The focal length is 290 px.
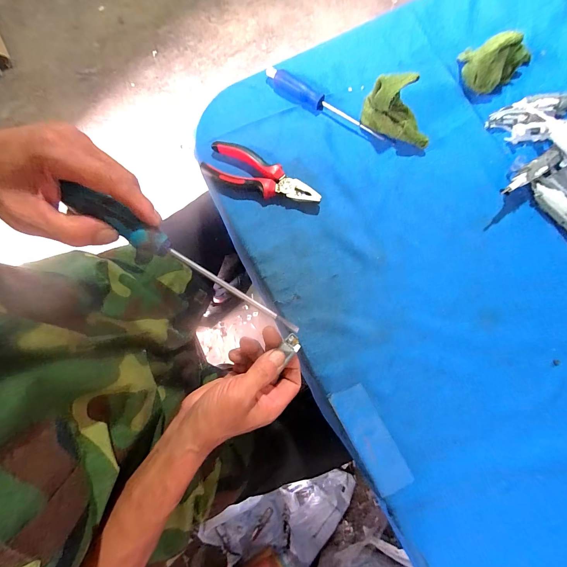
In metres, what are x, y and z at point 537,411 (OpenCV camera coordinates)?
(0.291, 0.147, 0.331)

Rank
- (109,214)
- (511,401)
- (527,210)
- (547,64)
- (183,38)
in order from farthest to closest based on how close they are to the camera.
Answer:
1. (183,38)
2. (547,64)
3. (527,210)
4. (511,401)
5. (109,214)

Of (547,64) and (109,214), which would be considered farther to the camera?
(547,64)

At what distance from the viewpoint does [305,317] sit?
345 mm

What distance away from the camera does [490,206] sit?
14.72 inches

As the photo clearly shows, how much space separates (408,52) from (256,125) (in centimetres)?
24.3

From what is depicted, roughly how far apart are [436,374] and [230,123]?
0.416 m

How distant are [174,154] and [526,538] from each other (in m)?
1.334

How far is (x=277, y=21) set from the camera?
1269mm

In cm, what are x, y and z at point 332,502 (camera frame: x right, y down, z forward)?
(14.4, 63.5, 83.9)

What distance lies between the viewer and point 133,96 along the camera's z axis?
119.3cm

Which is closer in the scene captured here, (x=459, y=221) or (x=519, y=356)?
(x=519, y=356)

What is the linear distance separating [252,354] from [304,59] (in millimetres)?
426

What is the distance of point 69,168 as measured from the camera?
0.680 feet

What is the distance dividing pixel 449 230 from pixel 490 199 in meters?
0.070

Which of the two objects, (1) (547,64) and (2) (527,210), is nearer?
(2) (527,210)

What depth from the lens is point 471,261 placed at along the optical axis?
1.188 ft

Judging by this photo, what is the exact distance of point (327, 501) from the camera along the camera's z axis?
83.9cm

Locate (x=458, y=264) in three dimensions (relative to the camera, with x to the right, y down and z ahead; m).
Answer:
(0.219, -0.024, 0.361)

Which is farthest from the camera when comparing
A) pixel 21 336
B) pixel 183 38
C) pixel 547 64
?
pixel 183 38

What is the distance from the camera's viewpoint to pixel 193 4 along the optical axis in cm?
130.0

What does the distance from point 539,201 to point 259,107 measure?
1.266 feet

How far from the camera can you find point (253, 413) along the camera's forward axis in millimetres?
293
